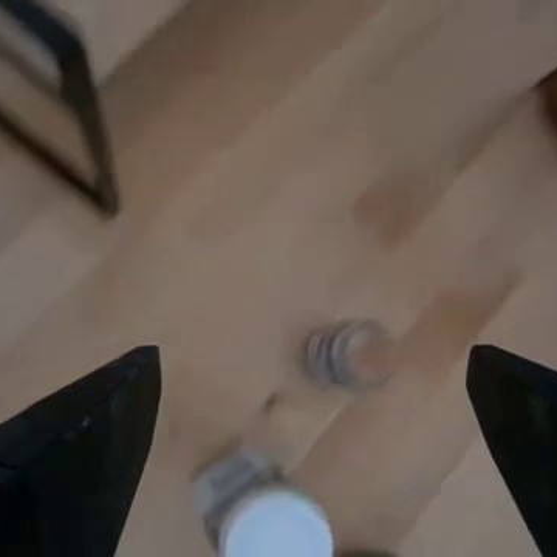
> gap between jaw tips and the seasoning jar near <265, 519>?
[1] 118 millimeters
[2] 184 millimeters
1
